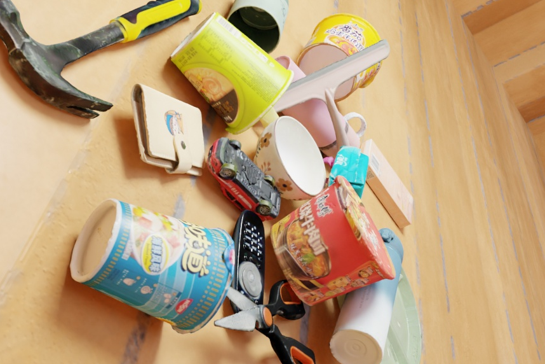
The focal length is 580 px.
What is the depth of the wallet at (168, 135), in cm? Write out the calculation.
Edge pixels: (134, 85), (199, 175)
True span across the line of sight ≈ 11.9 cm
Span in the image = √((199 − 134)² + (175 − 85)²) = 111 px
Depth = focal length × true span ÷ span in the image = 580 × 11.9 ÷ 111 = 62.2 cm
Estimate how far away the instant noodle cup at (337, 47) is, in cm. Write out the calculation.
Edge pixels: (357, 16), (307, 74)
True span across the line of sight ≈ 13.2 cm
Span in the image = √((357 − 307)² + (74 − 16)²) = 77 px
Depth = focal length × true span ÷ span in the image = 580 × 13.2 ÷ 77 = 99.4 cm
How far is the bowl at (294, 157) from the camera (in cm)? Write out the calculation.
Edge pixels: (265, 126), (318, 193)
True span across the line of sight ≈ 11.3 cm
Span in the image = √((318 − 265)² + (193 − 126)²) = 85 px
Depth = focal length × true span ÷ span in the image = 580 × 11.3 ÷ 85 = 77.1 cm
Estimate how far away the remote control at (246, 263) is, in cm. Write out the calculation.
Edge pixels: (249, 211), (248, 298)
True span across the line of sight ≈ 9.7 cm
Span in the image = √((249 − 248)² + (298 − 211)²) = 87 px
Depth = focal length × true span ÷ span in the image = 580 × 9.7 ÷ 87 = 64.7 cm
